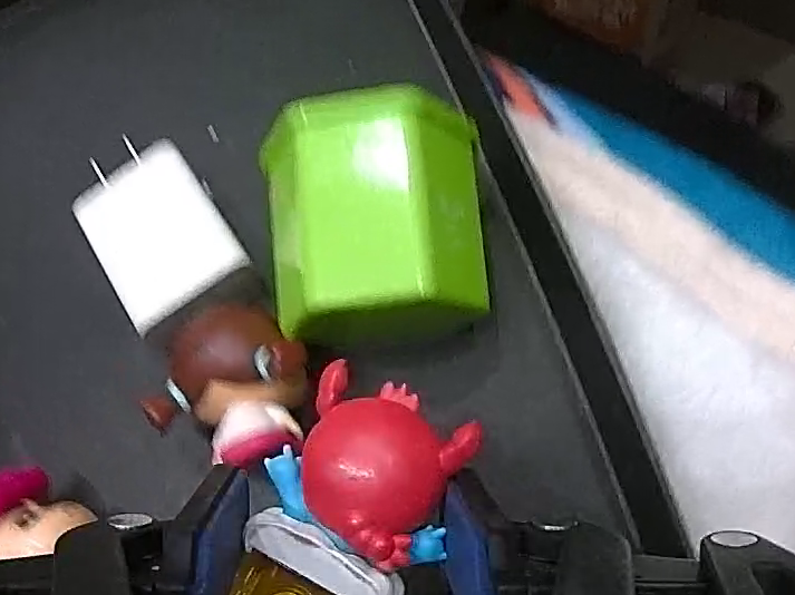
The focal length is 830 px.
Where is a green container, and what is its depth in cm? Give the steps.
Pixel: (367, 171)
Edges: (360, 90), (389, 341)
Apparent size = √((389 - 360)² + (341 - 90)²) = 253 px
Real size ≈ 6.1 cm
Depth = focal length · real size / apparent size = 830 · 6.1 / 253 = 20.0 cm
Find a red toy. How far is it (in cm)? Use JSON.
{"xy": [379, 467], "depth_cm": 12.5}
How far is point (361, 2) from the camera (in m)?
0.262
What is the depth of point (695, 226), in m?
0.210
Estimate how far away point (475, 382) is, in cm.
21.3
